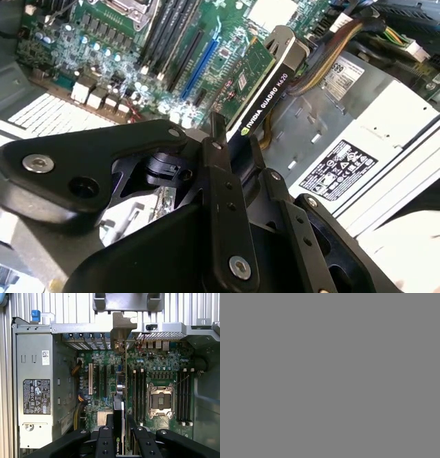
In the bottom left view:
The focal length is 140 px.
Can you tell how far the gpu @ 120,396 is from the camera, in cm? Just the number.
16.4
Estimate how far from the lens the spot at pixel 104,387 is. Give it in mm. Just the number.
382
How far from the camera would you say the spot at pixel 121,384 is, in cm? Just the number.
16.0
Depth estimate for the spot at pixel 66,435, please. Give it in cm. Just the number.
10.0
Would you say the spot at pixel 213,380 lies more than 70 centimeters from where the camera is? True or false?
False.
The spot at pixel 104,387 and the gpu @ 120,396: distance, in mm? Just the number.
221
